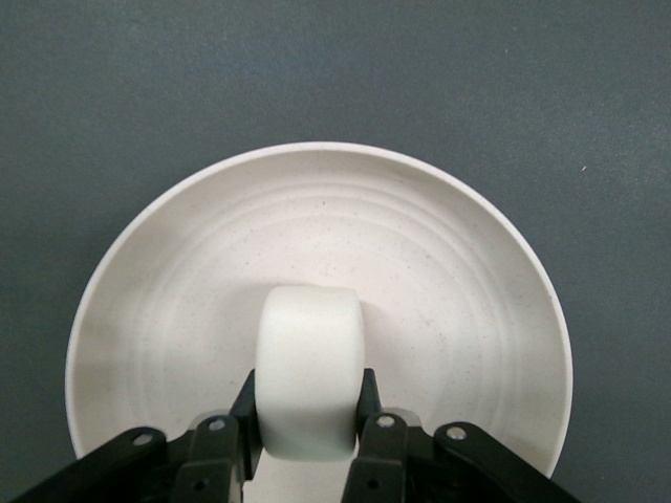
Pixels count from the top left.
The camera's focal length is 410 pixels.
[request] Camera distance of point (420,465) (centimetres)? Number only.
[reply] 10.7
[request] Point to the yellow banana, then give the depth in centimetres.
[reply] No yellow banana visible.
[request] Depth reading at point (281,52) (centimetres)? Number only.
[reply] 16.7
